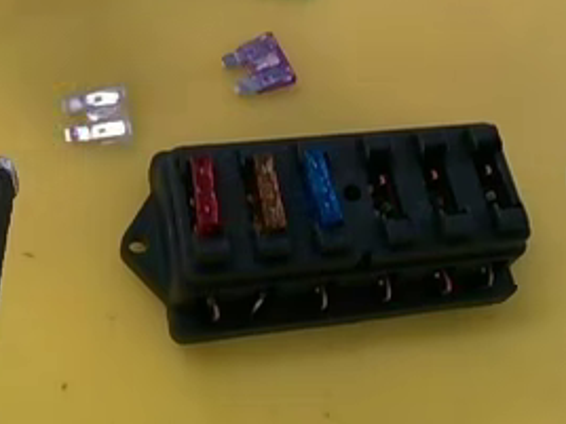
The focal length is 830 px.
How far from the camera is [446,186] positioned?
21.8cm

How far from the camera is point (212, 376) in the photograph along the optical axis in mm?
218

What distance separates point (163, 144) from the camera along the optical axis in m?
0.24

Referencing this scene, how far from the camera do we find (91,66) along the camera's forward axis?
0.24 metres

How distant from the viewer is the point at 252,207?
0.669 feet

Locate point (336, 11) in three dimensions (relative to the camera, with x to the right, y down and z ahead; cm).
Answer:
(1.8, -6.5, 27.0)

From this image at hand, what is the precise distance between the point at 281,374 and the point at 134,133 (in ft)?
0.25

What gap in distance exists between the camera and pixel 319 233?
0.658 feet

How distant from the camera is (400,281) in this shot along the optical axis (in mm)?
219

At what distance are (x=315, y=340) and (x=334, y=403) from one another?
0.02m

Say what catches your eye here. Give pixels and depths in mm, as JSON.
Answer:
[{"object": "brown fuse", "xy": [265, 193], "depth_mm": 201}, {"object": "blue fuse", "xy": [322, 188], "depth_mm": 204}, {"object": "fuse box", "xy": [334, 228], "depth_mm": 202}, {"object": "red fuse", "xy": [203, 197], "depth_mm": 198}]

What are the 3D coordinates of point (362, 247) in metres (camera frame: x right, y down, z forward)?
(0.019, 0.008, 0.205)

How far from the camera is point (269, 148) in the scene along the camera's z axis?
0.21 metres

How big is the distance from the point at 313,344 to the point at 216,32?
0.10 meters
